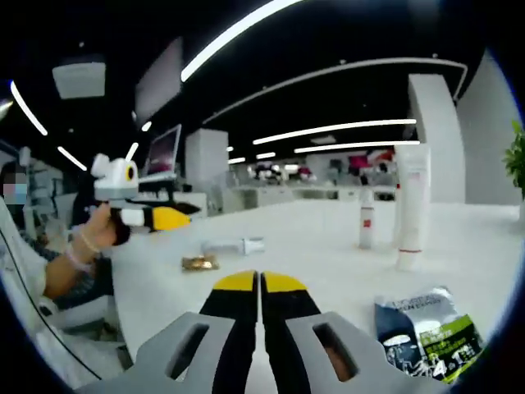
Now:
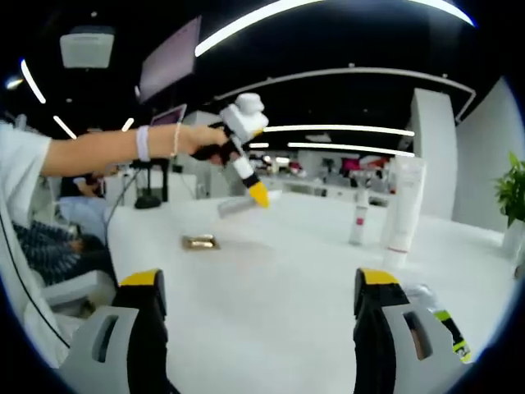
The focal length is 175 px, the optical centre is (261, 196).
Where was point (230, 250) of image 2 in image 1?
[229, 269]
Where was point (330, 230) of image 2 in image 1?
[339, 235]
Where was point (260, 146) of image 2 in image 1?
[267, 156]
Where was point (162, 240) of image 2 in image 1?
[162, 263]
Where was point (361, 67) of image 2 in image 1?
[352, 63]
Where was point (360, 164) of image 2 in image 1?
[368, 160]
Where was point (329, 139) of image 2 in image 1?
[334, 140]
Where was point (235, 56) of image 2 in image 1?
[228, 70]
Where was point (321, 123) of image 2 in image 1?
[324, 125]
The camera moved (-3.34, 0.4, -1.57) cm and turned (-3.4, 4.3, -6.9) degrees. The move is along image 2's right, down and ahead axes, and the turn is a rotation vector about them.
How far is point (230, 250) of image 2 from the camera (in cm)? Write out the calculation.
Match in image 1: (229, 269)
Lens distortion: too large to triangulate
Estimated depth ≈ 28.0 cm
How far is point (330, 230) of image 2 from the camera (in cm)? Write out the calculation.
Match in image 1: (339, 235)
Lens distortion: too large to triangulate
Estimated depth ≈ 43.1 cm
